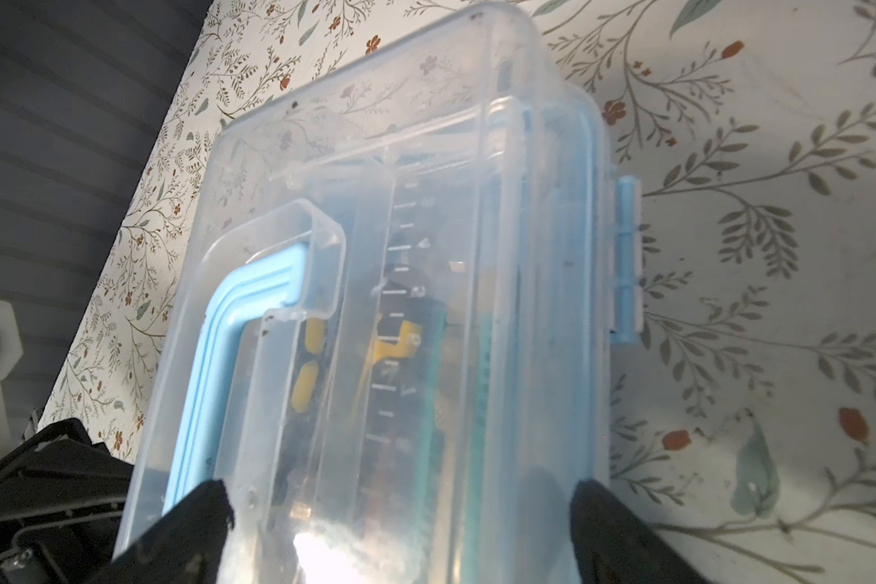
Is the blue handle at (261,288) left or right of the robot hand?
Left.
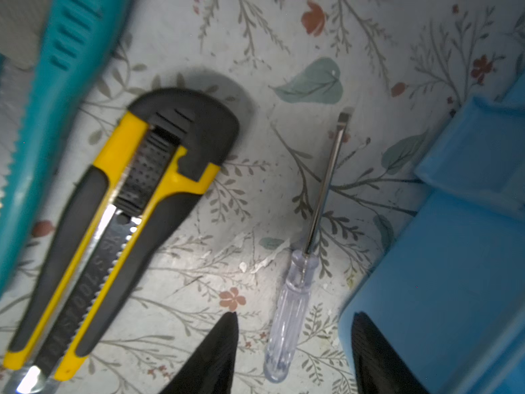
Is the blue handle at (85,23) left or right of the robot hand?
Left.
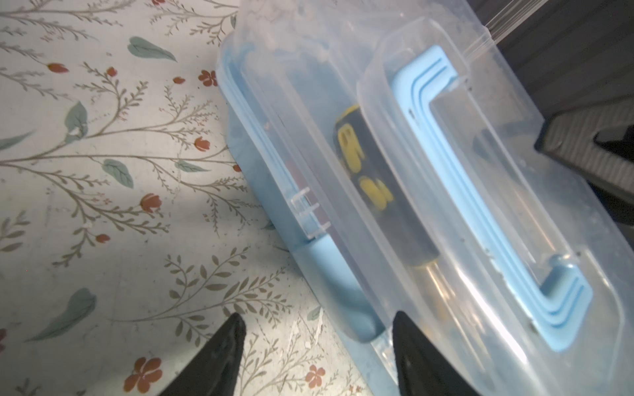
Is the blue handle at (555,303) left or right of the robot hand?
Right.
